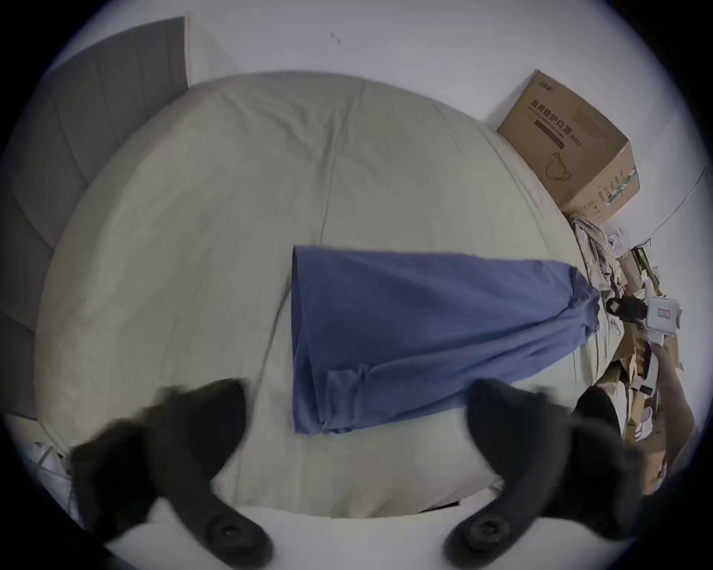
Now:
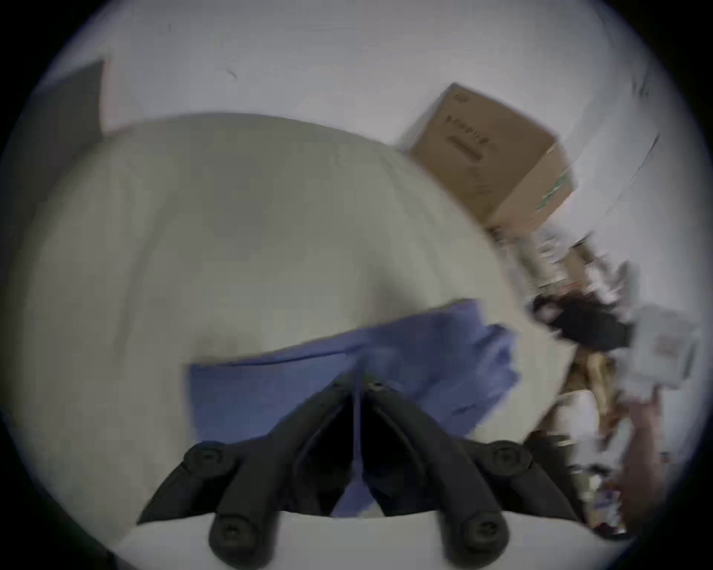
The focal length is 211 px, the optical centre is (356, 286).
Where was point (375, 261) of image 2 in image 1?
[508, 214]
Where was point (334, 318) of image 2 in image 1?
[497, 246]
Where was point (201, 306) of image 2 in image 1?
[403, 215]
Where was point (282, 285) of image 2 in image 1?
[459, 214]
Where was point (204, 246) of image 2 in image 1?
[386, 170]
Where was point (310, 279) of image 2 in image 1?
[475, 215]
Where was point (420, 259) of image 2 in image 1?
[532, 221]
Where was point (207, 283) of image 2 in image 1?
[402, 199]
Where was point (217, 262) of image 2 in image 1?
[404, 185]
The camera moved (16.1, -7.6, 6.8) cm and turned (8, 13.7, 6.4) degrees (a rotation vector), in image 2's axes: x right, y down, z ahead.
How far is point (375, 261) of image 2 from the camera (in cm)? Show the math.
Same point in image 1: (508, 214)
Lens distortion: too large to triangulate
Depth by eye ~ 33.3 cm
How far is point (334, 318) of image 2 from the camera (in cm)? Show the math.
Same point in image 1: (497, 246)
Lens distortion: too large to triangulate
Depth by eye ~ 24.8 cm
